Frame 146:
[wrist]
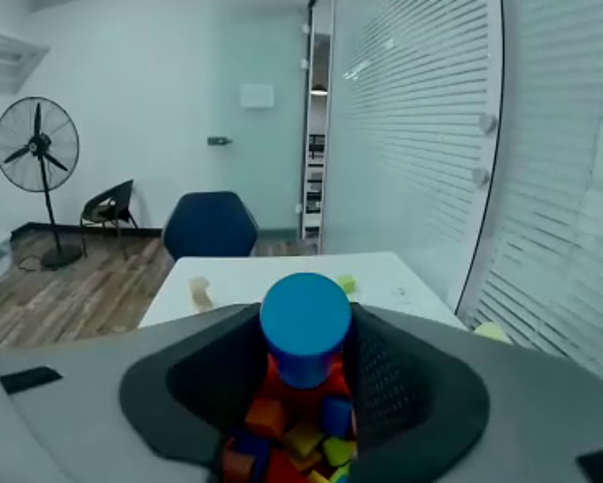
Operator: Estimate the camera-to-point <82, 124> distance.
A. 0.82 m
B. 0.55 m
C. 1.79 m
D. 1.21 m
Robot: C. 1.79 m
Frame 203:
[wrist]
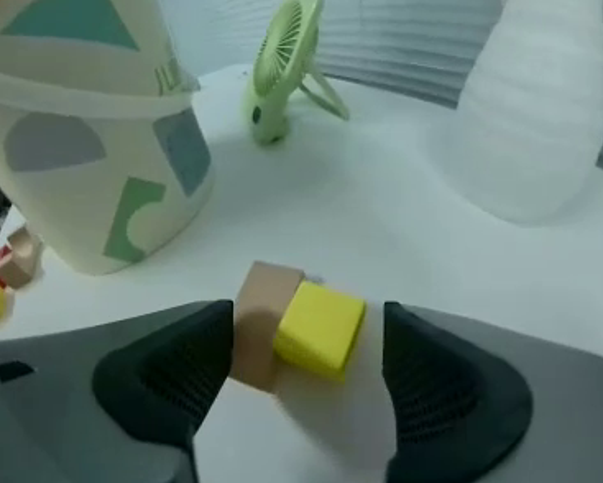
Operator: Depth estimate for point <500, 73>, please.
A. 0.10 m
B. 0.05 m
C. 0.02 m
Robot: A. 0.10 m
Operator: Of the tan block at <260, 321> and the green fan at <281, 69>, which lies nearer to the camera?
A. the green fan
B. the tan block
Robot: B. the tan block
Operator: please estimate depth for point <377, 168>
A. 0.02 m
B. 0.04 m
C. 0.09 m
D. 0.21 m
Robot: D. 0.21 m
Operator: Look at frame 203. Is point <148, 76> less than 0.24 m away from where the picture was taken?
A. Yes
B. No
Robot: A. Yes
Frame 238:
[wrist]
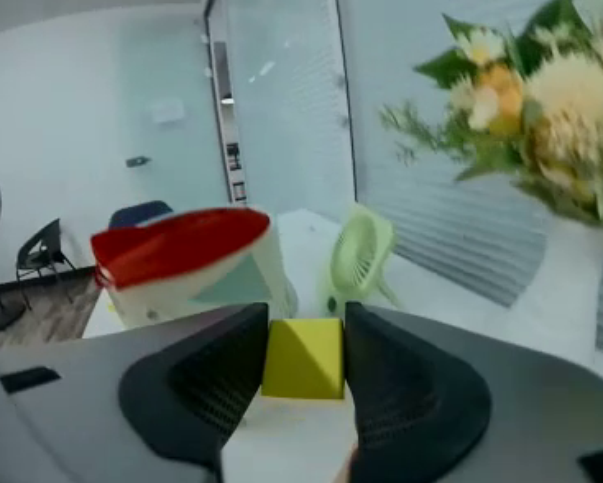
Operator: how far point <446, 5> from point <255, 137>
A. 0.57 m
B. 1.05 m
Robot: B. 1.05 m
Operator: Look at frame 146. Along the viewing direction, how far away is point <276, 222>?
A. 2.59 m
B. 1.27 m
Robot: A. 2.59 m
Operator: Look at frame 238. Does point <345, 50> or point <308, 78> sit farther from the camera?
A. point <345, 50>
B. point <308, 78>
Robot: B. point <308, 78>
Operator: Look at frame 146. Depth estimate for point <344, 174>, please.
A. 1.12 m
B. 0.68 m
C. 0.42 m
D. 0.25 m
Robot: A. 1.12 m
